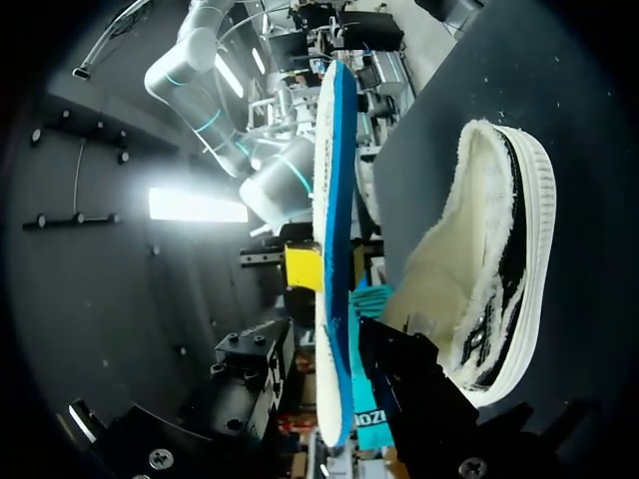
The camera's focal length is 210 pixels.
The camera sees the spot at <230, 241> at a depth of 3.98 m.
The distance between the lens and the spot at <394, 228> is 0.52 m.
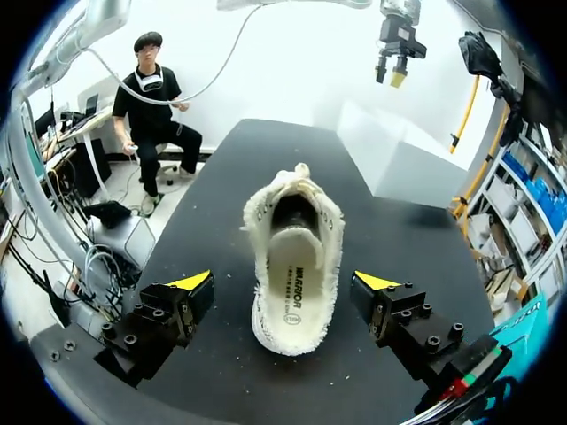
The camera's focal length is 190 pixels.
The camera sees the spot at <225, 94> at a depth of 1.25 m.
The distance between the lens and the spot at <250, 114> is 1.39 m.
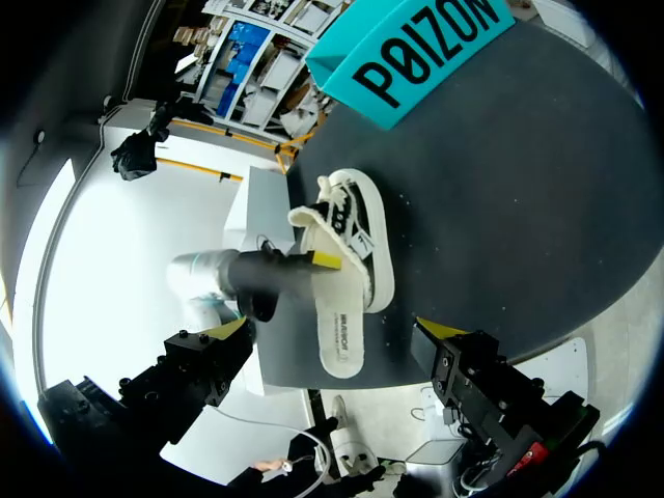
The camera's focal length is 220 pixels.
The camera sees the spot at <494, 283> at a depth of 0.19 m.
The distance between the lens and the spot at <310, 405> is 1.44 m.
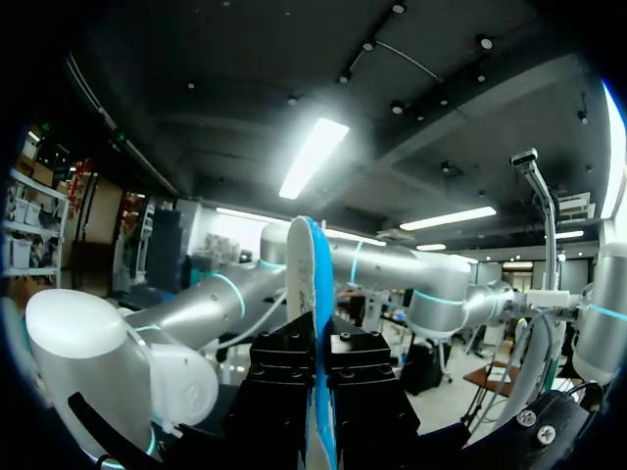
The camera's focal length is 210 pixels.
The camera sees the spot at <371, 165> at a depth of 2.70 m.
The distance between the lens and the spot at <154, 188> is 3.79 m.
